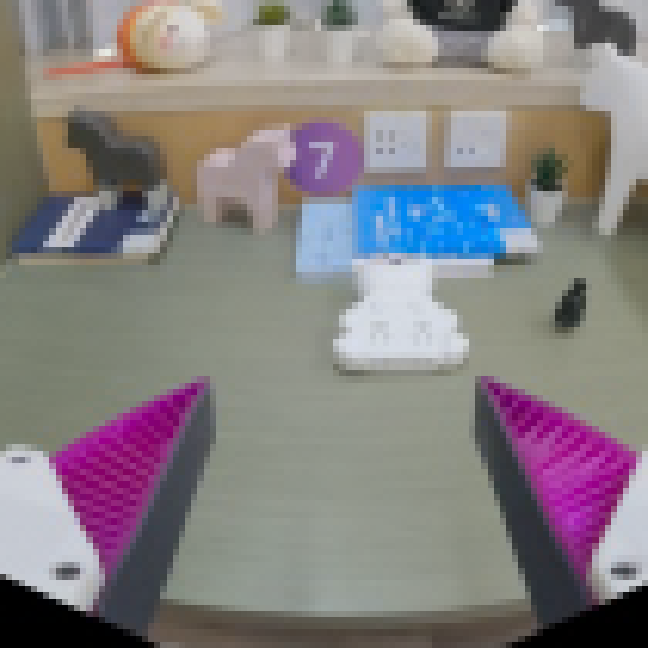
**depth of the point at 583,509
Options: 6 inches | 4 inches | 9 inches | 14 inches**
4 inches

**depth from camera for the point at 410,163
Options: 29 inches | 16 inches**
29 inches

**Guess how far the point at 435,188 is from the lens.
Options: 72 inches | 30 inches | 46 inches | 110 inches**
30 inches

